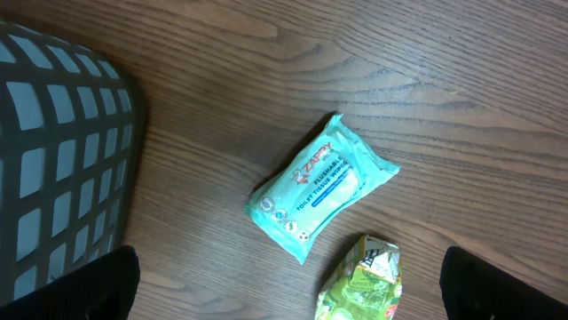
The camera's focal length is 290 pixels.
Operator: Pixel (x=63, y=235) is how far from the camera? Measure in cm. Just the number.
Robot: 17.7
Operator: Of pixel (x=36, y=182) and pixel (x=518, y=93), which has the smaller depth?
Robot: pixel (x=36, y=182)
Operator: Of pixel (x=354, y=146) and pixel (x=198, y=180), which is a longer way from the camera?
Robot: pixel (x=198, y=180)
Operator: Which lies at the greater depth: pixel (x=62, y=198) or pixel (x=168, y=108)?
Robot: pixel (x=168, y=108)
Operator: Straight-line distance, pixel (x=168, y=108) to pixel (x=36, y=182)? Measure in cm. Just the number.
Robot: 14.4
